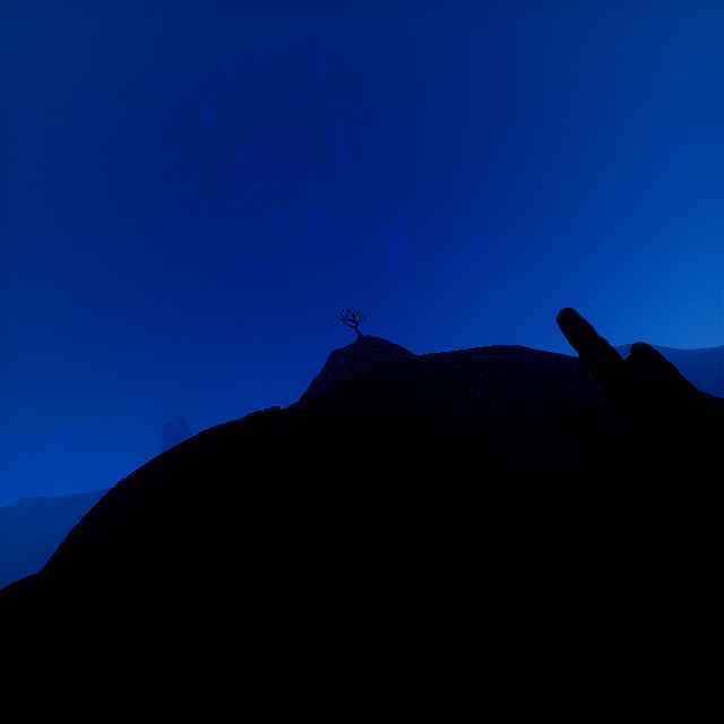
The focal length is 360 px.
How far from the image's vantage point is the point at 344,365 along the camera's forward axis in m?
32.1

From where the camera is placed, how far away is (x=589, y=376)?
2147 centimetres

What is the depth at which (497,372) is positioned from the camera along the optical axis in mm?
23141

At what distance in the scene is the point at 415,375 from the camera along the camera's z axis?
66.9ft

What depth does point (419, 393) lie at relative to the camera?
1805 centimetres

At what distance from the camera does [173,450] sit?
32.7ft

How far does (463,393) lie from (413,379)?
306cm

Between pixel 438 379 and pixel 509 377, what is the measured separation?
5.26 metres

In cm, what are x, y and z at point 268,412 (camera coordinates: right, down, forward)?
(-281, 152, 1090)

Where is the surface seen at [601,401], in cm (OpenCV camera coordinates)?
(1203, 196, 1820)

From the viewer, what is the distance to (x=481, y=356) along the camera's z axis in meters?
24.6

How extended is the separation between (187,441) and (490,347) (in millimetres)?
20727

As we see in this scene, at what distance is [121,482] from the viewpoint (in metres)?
9.50

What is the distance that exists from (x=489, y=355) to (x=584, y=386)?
19.2ft

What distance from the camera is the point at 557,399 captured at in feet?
66.5

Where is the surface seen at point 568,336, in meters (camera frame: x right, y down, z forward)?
(2.98, -0.37, 5.23)
